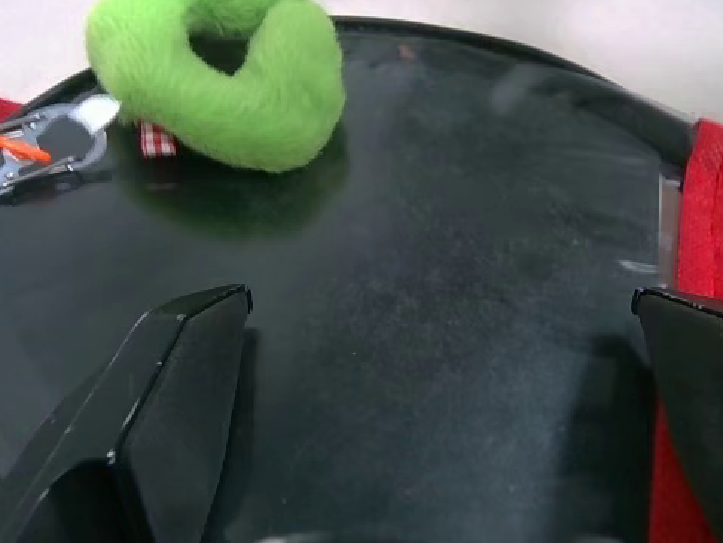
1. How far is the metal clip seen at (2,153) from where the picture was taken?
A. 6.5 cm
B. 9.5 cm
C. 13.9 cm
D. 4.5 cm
C. 13.9 cm
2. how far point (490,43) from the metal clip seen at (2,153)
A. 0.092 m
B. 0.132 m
B. 0.132 m
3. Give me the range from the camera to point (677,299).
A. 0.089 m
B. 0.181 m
A. 0.089 m
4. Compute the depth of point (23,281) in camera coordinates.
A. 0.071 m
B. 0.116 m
B. 0.116 m
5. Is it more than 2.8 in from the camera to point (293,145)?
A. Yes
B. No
A. Yes
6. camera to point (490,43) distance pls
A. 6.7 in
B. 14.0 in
A. 6.7 in
